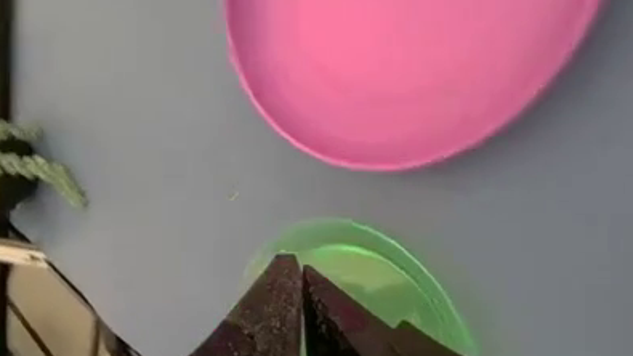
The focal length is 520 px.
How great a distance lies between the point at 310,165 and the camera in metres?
0.311

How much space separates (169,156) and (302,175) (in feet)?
0.430

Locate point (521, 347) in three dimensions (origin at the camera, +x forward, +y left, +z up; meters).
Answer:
(0.250, -0.092, -0.077)

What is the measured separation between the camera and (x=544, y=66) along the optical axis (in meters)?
0.212

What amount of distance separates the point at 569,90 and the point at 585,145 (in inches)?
0.90

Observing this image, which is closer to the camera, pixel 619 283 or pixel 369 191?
pixel 619 283

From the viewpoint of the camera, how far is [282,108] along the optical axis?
29.6cm

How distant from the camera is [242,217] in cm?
35.0

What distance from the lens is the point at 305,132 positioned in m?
0.288

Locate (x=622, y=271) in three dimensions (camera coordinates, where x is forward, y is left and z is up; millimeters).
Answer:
(223, -119, -37)

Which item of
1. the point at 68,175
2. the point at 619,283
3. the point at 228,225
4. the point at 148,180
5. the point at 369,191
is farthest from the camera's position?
the point at 68,175

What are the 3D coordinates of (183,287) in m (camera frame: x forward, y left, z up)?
(0.401, 0.106, -0.087)

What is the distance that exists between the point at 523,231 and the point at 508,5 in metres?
0.097

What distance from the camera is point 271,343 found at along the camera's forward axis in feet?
0.221

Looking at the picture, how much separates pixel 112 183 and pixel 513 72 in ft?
1.138

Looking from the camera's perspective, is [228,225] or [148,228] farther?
[148,228]

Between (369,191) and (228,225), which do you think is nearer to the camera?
(369,191)

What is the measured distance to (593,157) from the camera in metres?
0.224

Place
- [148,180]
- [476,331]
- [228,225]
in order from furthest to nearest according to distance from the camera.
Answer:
[148,180], [228,225], [476,331]

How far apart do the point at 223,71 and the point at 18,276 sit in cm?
49.1

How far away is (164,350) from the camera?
1.408 ft

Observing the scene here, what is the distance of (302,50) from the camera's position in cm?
29.7

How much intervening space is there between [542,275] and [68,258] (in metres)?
0.464
